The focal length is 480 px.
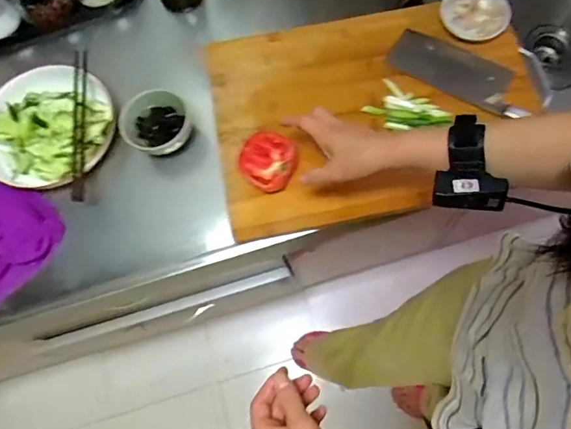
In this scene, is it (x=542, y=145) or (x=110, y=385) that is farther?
(x=110, y=385)

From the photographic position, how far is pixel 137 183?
73.3 cm

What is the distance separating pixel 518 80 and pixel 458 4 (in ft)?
0.494

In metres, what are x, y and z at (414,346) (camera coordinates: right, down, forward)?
(0.191, 0.194, 0.706)

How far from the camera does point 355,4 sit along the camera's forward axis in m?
0.863

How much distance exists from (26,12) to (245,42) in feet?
1.221

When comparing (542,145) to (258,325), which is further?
(258,325)

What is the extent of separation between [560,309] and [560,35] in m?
0.878

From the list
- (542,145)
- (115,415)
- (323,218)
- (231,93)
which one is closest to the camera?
(542,145)

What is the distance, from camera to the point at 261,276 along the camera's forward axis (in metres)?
0.928

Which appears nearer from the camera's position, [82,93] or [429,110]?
[429,110]

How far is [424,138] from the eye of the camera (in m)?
0.492

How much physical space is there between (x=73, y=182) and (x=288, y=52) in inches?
14.39

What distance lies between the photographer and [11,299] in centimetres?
69.5

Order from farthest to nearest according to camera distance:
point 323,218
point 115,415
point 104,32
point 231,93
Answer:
point 115,415 > point 104,32 > point 231,93 > point 323,218

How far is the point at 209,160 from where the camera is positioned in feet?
2.493

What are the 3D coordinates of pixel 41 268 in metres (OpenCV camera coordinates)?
(-0.332, 0.073, 0.688)

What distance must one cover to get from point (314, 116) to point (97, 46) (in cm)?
53.7

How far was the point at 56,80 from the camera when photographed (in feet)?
2.544

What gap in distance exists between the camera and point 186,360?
1.463m

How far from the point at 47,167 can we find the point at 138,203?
13.5cm

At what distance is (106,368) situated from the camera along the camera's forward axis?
143.9 cm

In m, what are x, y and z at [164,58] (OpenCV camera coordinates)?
(-0.237, -0.308, 0.947)
